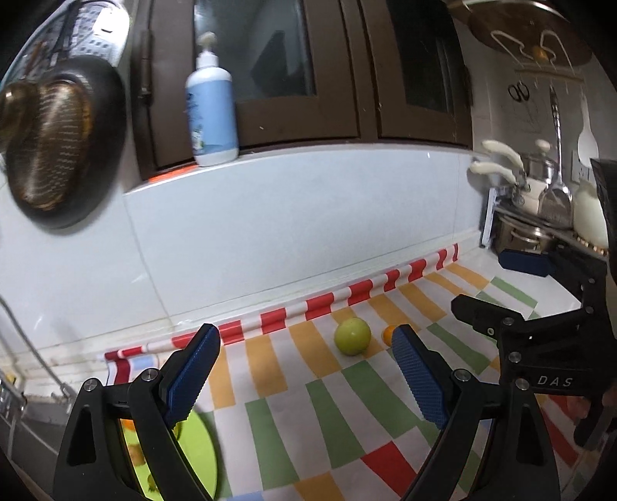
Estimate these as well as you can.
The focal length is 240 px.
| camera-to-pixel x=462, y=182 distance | 422 mm |
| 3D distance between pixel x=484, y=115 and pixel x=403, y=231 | 448 mm |
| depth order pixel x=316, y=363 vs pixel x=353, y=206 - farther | pixel x=353, y=206 |
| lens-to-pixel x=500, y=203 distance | 431 mm |
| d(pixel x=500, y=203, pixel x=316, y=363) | 564 mm |
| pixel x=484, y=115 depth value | 405 mm |
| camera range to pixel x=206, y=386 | 262 mm |
